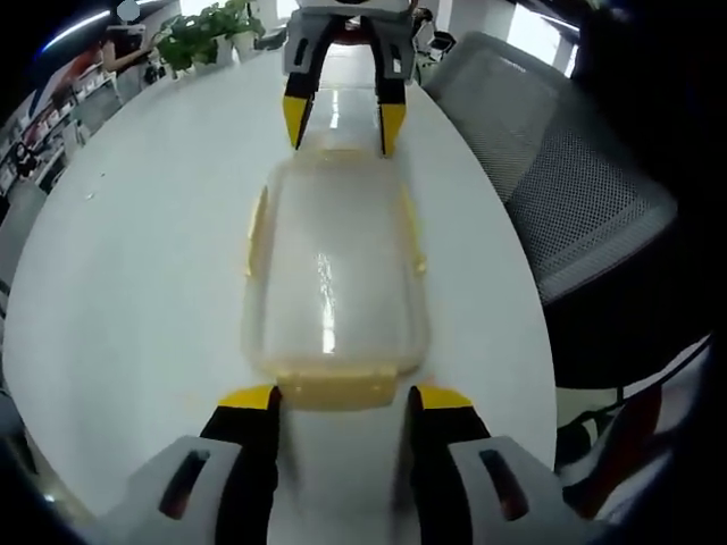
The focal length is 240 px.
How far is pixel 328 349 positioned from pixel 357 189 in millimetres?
129

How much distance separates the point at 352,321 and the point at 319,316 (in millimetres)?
20

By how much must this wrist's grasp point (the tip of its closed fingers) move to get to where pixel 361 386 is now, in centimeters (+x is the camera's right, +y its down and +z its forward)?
(0.6, 1.2, 0.2)

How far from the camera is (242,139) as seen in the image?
0.229 metres

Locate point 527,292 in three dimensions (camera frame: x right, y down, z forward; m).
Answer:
(0.138, 0.013, 0.159)

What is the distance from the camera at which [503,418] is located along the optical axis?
0.116m

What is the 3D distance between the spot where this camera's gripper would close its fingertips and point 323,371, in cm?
1.7

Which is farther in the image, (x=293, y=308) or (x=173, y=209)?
(x=173, y=209)

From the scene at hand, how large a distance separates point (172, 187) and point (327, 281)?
0.693 feet

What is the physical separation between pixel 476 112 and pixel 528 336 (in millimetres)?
329

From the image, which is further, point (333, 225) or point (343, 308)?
point (333, 225)

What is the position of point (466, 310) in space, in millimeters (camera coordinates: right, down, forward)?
(74, 24, 150)

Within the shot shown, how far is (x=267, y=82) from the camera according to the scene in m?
0.333

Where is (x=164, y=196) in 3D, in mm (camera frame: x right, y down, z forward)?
(-206, -84, 187)

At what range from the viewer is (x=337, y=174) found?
200 mm

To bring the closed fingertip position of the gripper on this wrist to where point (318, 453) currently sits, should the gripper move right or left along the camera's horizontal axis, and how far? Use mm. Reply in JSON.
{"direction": "left", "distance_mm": 19}

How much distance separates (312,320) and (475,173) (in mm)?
219

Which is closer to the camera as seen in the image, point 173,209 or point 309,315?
point 309,315

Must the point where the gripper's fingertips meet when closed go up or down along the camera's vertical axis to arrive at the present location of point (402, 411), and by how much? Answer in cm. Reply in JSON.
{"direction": "down", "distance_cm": 2.7}

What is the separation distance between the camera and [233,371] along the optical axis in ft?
0.408

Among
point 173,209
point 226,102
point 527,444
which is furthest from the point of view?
point 226,102

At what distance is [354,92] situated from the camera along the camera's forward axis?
11.80 inches

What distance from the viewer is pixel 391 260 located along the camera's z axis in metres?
0.163

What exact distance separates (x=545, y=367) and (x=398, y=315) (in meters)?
0.128

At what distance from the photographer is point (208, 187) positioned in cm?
19.1

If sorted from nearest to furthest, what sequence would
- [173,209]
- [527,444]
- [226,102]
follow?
1. [527,444]
2. [173,209]
3. [226,102]

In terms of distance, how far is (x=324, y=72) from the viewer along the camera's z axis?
0.361m
